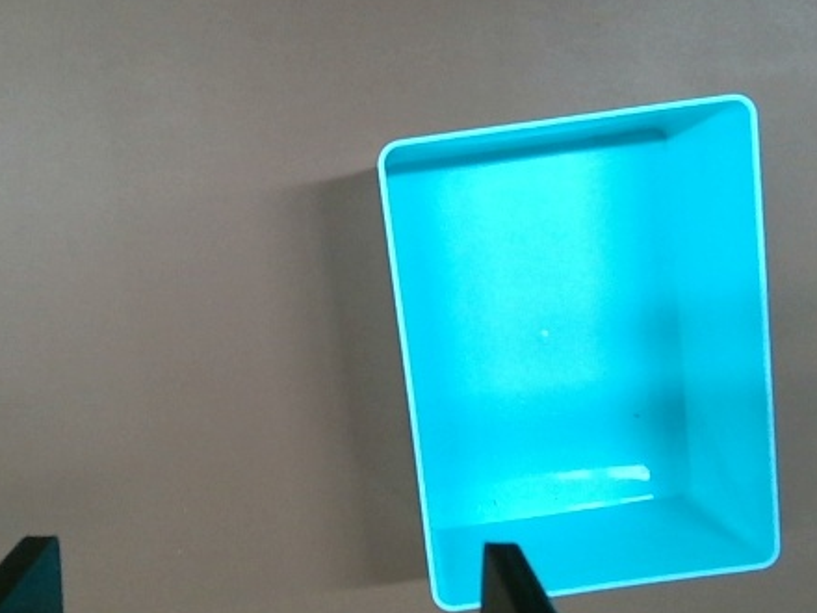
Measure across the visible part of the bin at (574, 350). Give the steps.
True size ≈ 26.0 cm
Edge pixels: (405, 377), (770, 331)
Size in the image = sqrt((770 - 405)^2 + (377 - 331)^2) = 368 px
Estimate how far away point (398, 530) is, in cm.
59.7
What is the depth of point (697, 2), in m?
0.550
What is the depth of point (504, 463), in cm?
59.0
